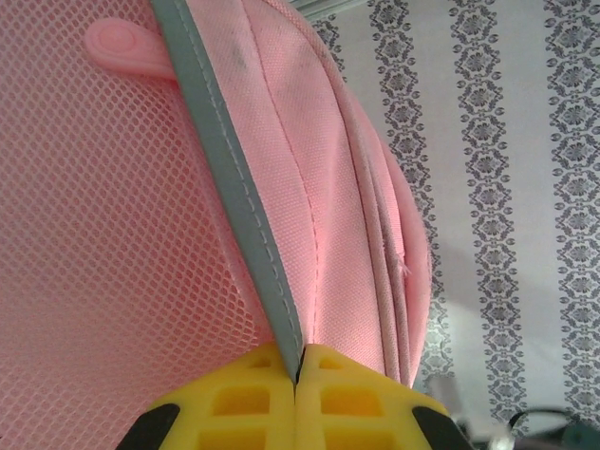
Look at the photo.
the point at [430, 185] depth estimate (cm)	73.4
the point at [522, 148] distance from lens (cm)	65.3
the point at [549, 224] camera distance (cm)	66.8
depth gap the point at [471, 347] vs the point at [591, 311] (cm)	10.9
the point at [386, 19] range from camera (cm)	68.6
